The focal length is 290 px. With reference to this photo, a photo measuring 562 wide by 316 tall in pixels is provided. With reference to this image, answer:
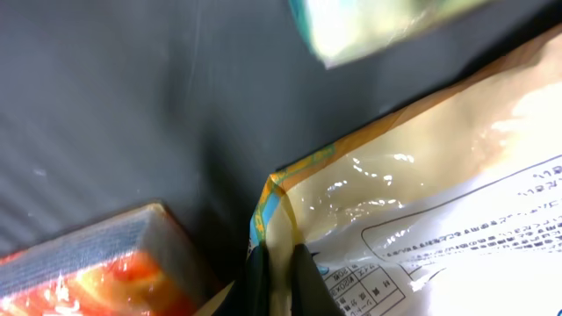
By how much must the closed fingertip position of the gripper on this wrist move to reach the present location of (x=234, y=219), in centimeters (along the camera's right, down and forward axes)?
(-1.7, -1.1, 0.9)

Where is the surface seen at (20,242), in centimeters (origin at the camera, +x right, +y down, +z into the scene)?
(-9.9, 3.2, 10.7)

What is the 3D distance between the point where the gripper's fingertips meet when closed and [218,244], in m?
0.03

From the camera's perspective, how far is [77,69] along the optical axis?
0.08 meters

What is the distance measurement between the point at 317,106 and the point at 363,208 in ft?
0.12

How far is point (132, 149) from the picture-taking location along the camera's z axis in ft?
0.29

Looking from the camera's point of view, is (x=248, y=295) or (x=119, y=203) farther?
(x=119, y=203)

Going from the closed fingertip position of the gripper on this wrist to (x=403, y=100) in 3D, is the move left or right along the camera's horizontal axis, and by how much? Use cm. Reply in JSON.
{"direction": "right", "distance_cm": 3.8}

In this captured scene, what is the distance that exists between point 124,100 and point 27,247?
0.08 m

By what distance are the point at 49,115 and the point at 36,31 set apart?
0.077 feet

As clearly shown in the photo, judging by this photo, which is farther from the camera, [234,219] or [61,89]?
[234,219]

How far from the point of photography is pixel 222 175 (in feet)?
0.31

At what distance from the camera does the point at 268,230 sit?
0.277ft

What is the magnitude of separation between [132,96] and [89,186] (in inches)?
1.50

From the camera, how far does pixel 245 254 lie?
0.367 ft

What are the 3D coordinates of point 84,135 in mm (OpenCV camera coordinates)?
(-61, -7, 87)

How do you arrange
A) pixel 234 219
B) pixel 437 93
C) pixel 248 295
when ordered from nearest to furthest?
pixel 248 295
pixel 437 93
pixel 234 219

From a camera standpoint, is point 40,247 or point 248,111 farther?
point 40,247

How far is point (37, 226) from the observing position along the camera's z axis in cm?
10.3

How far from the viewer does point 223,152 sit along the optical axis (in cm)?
9.1

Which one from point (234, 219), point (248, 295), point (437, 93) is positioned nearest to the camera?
point (248, 295)

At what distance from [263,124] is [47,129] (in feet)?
0.22

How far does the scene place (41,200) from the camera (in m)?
0.10

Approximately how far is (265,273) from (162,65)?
2.52 inches

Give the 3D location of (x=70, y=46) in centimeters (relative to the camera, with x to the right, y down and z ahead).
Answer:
(-5.6, -3.0, 7.5)

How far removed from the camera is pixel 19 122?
8.4 cm
